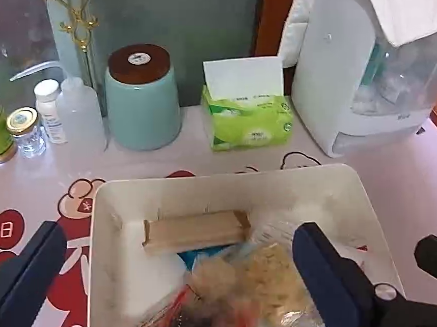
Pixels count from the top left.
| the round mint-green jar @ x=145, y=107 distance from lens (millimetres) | 424 |
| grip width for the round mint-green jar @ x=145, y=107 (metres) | 0.102 |
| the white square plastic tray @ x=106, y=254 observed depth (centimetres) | 32.2 |
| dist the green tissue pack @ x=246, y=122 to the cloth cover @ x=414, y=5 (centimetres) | 29.5 |
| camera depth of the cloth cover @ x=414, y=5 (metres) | 0.278 |
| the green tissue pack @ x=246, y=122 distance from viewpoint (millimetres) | 449 |
